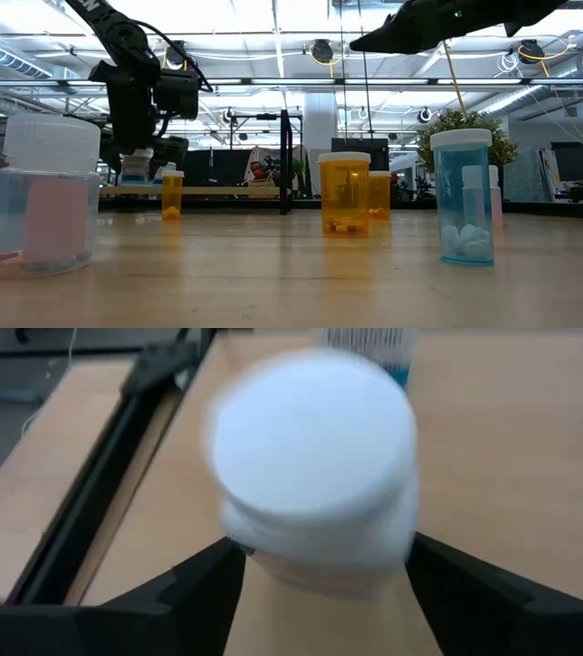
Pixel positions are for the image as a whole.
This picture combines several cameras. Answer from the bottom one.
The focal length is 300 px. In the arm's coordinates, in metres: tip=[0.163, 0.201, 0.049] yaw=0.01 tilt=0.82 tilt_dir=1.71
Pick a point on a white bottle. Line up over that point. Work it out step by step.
White bottle: pixel (314, 464)
Spot straight below the gripper: (320, 547)
Error right in the image: about 0.002 m
Error up in the image: about 0.000 m
Image right, in the arm's axes = (cos(yaw), sin(yaw)) = (cos(0.01), sin(0.01)) = (1.000, 0.010)
Image up, in the arm's axes = (-sin(yaw), cos(yaw)) = (-0.010, 1.000)
Move = error right * image right + error up * image up = 0.002 * (1.000, 0.010) + 0.000 * (-0.010, 1.000) = (0.002, 0.000) m
Goal = tip + move = (0.163, 0.201) + (0.002, 0.000) = (0.165, 0.201) m
Distance to move = sqrt(0.002^2 + 0.000^2) = 0.002 m
Lined up to begin with (within 0.02 m)? 0.002 < 0.02, so yes
